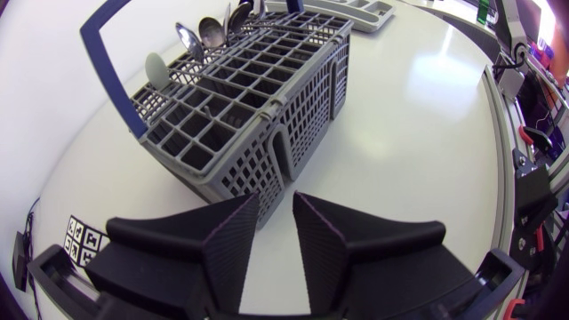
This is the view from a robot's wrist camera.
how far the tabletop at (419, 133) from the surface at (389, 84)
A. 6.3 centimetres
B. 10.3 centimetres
B.
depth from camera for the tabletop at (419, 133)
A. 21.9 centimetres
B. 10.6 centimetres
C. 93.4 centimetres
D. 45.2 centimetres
A.
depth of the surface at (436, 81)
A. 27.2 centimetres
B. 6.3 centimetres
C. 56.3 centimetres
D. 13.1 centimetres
A.
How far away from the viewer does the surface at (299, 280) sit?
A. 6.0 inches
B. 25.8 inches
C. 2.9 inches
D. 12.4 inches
A.
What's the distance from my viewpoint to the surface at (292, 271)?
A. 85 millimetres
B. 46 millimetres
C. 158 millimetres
C.
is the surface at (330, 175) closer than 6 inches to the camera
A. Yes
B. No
B.
